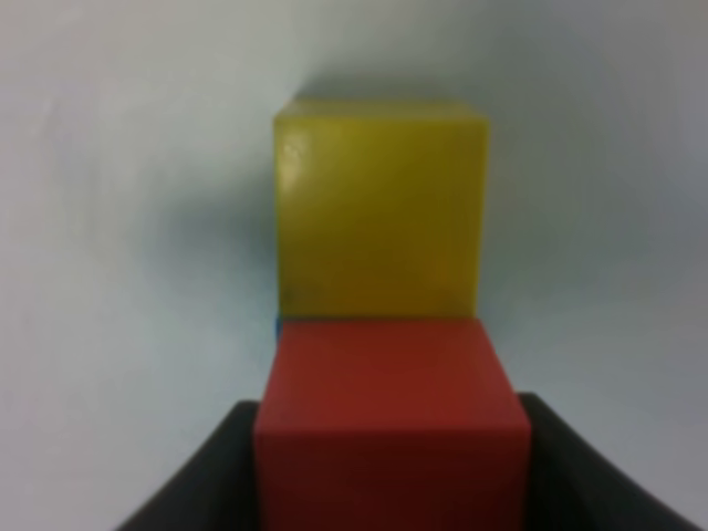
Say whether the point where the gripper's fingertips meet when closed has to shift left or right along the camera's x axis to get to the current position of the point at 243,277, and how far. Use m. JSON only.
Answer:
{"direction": "left", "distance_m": 0.031}

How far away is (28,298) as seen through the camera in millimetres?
172

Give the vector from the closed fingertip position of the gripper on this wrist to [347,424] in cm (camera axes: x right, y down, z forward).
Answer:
(-0.4, -0.4, -0.8)

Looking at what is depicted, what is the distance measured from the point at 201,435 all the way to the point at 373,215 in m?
0.090

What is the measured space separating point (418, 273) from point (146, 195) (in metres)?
0.072

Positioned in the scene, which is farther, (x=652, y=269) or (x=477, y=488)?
(x=652, y=269)

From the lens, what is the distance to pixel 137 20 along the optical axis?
0.499 ft

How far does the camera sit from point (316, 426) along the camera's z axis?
0.112m

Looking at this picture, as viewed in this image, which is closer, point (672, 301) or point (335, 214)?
point (335, 214)

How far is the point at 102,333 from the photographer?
175mm

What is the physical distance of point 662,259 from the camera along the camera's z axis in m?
0.168

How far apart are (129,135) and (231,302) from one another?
0.047 m

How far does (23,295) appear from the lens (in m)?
0.172

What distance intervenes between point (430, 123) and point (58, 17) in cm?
9.0

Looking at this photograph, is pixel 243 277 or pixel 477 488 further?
pixel 243 277

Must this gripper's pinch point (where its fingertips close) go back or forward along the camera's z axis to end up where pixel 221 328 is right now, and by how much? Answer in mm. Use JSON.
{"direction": "forward", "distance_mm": 54}

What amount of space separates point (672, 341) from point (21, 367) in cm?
16.9

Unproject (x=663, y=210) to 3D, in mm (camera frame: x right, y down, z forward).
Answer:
(74, -13, 164)

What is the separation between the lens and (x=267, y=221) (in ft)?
0.543

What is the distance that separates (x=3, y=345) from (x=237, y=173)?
0.254ft

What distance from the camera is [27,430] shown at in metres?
0.184

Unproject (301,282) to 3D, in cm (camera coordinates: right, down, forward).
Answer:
(-1.1, 0.3, 13.4)

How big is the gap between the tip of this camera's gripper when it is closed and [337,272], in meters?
0.032

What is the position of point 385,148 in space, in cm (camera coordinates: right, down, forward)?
(0.5, -2.2, 12.5)

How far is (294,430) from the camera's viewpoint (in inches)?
4.37
